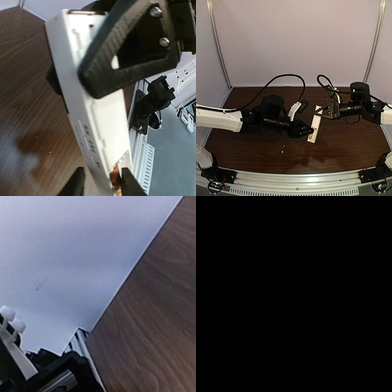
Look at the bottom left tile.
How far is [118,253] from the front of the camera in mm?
757

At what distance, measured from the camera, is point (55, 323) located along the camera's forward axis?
0.798m

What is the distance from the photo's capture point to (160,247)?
2.189 ft

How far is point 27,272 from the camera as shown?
74.1 centimetres

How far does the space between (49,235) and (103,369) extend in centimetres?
30.8

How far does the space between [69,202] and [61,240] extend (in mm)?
84

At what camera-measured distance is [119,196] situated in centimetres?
71.1

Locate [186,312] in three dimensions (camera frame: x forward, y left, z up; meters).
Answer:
(0.496, -0.134, -0.027)

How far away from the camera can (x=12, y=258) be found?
0.724 meters

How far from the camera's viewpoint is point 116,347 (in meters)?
0.627

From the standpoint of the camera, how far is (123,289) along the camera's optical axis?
2.356ft

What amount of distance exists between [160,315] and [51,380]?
400mm

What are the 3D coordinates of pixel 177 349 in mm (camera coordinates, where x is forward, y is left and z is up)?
(474, -116, -81)

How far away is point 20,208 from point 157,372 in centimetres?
44.2

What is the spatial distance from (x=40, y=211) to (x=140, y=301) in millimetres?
286

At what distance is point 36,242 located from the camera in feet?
2.362

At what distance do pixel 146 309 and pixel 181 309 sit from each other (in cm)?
10.0

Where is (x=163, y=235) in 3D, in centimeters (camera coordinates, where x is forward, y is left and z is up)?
(68.6, -13.5, 12.4)
